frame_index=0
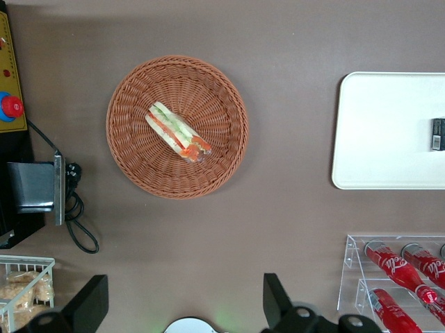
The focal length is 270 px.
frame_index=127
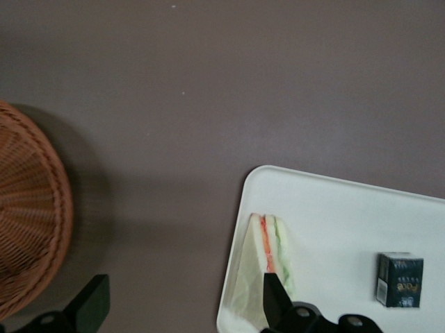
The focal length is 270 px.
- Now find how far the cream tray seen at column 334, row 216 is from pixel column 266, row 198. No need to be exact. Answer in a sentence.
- Pixel column 266, row 198 and the cream tray seen at column 334, row 216 are 11 cm apart.
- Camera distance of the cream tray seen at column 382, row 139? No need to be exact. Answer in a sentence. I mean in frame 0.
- From the lens, the cream tray seen at column 382, row 139 is about 62 cm away.
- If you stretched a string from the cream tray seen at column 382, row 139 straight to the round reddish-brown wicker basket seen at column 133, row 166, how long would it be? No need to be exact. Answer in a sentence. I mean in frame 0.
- The direct distance between the cream tray seen at column 382, row 139 and the round reddish-brown wicker basket seen at column 133, row 166 works out to 57 cm.
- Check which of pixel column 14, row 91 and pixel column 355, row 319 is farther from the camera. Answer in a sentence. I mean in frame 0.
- From the camera's viewpoint, the farther of pixel column 14, row 91 and pixel column 355, row 319 is pixel column 14, row 91.
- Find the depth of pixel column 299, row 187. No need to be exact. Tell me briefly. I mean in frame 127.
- The depth of pixel column 299, row 187 is 39 cm.
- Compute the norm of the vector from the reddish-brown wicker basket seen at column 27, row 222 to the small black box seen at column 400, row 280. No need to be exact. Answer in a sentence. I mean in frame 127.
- The distance from the reddish-brown wicker basket seen at column 27, row 222 to the small black box seen at column 400, row 280 is 52 cm.
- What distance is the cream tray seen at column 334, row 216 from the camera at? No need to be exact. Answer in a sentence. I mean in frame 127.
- The camera is separated from the cream tray seen at column 334, row 216 by 40 cm.
